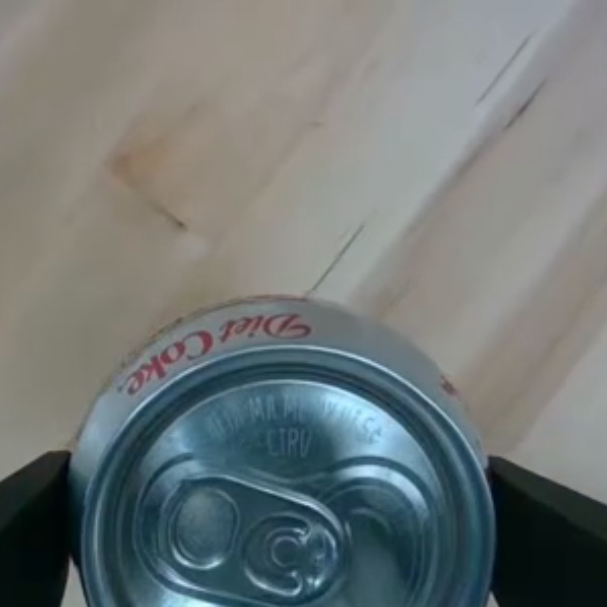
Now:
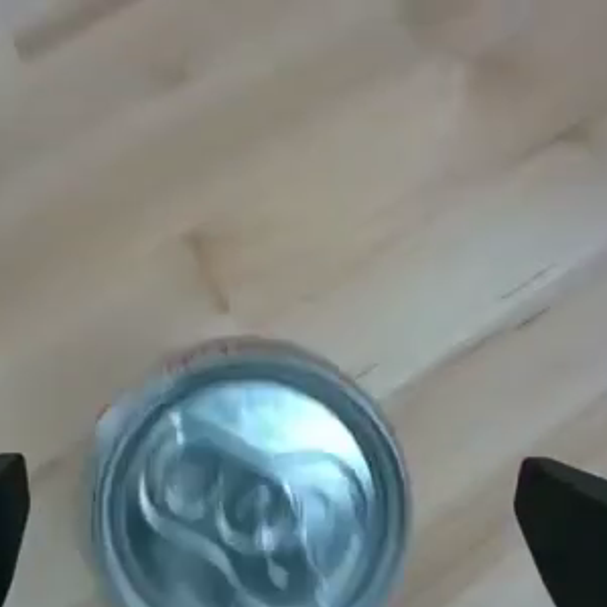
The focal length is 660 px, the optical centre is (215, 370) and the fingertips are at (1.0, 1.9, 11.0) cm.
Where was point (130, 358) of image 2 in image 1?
[108, 320]
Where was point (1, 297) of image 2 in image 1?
out of view
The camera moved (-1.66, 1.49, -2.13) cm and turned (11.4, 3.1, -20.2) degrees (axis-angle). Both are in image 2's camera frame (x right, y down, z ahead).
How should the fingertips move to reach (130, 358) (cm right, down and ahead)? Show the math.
In image 1: (108, 320)
Lens distortion: small
Corrected for the turn = (108, 320) rotated by (-11.4, -3.1, 20.2) degrees = (73, 409)
Shift in x = 73 - 130 = -57 px
Pixels from centre = 73 - 215 = -142 px
Depth = (focal length * move right - pixels from centre * move ahead) / shift = (660 * (-1.66) - (-142) * (-2.13)) / (-57) = (-1095.6 - 302.46) / (-57) = -1398.06 / (-57) = 24.5 cm
Right of the camera = (x - centre x) * depth / focal length = (130 - 215) * 24.5 / 660 = -3.2 cm
Down from the camera = (y - centre y) * depth / focal length = (358 - 370) * 24.5 / 660 = -0.4 cm
Offset = (right, down, depth) - fingertips = (-3.2, -0.4, 24.5) - (1.0, 1.9, 11.0) = (-4.2, -2.3, 13.5) cm
Would closing now pinch that exact spot? no
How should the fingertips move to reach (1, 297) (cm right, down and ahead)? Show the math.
In image 1: out of view, so can't triangulate
Depth by eye: about 23.6 cm
Right of the camera = (x - centre x) * depth / focal length = (1 - 215) * 23.6 / 660 = -7.7 cm
Down from the camera = (y - centre y) * depth / focal length = (297 - 370) * 23.6 / 660 = -2.6 cm
Offset = (right, down, depth) - fingertips = (-7.7, -2.6, 23.6) - (1.0, 1.9, 11.0) = (-8.7, -4.5, 12.6) cm
Would closing now pinch that exact spot? no
